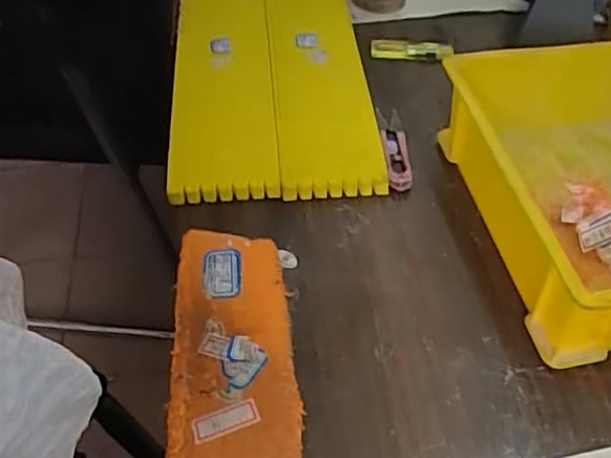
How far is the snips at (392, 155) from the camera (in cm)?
51.4
